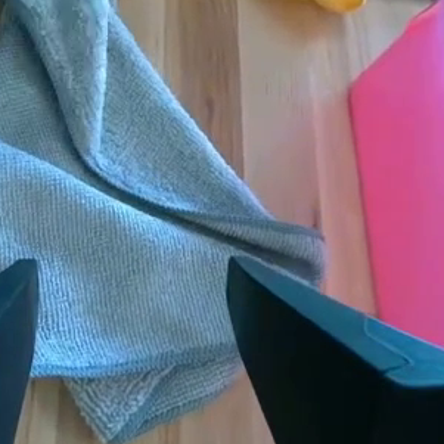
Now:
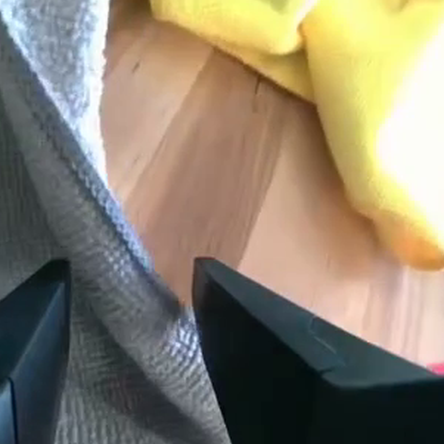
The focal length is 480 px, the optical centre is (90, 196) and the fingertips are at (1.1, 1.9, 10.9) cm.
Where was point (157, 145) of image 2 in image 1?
[163, 28]
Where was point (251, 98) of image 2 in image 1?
out of view
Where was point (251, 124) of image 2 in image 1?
out of view
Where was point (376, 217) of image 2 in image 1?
out of view
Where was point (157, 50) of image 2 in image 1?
out of view
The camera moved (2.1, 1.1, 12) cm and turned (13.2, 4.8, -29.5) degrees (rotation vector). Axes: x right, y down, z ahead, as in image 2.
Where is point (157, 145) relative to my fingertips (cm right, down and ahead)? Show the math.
Match in image 1: (163, 28)
Lens distortion: small
Without the rotation = (163, 28) rotated by (-13.2, -4.8, 29.5) degrees = (164, 185)
Disparity in y = 185 - 145 = 40 px
Pixels from centre = 185 - 196 = -11 px
Depth = (focal length * move down - pixels from centre * move ahead) / disparity = (480 * 1.1 - (-11) * 12) / 40 = (528 - (-132)) / 40 = 660 / 40 = 16.5 cm
Right of the camera = (x - centre x) * depth / focal length = (157 - 90) * 16.5 / 480 = 2.3 cm
Down from the camera = (y - centre y) * depth / focal length = (145 - 196) * 16.5 / 480 = -1.8 cm
From the fingertips = (right, down, depth) - fingertips = (2.3, -1.8, 16.5) - (1.1, 1.9, 10.9) = (1.2, -3.7, 5.6) cm
Between the fingers? no
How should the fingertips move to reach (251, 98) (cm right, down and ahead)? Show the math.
Match in image 1: out of view, so can't triangulate
Estimated depth: about 18.8 cm
Right of the camera = (x - centre x) * depth / focal length = (251 - 90) * 18.8 / 480 = 6.3 cm
Down from the camera = (y - centre y) * depth / focal length = (98 - 196) * 18.8 / 480 = -3.8 cm
From the fingertips = (right, down, depth) - fingertips = (6.3, -3.8, 18.8) - (1.1, 1.9, 10.9) = (5.2, -5.7, 7.9) cm
Between the fingers? no
